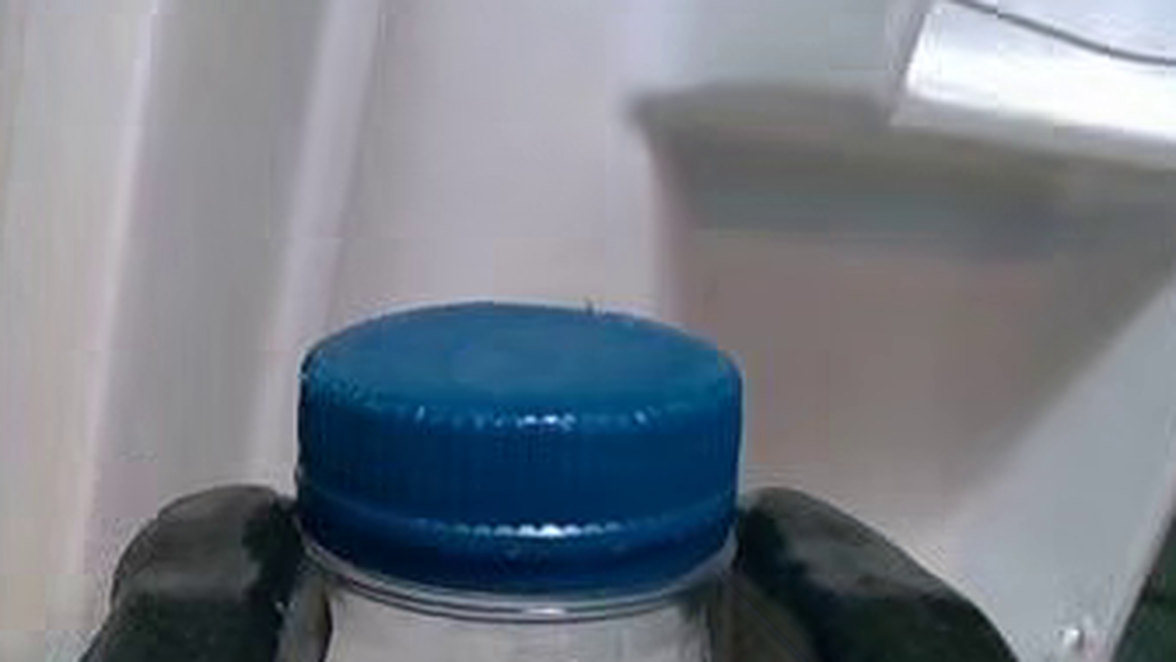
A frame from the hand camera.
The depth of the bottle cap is three inches.
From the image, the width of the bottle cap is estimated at one inch.
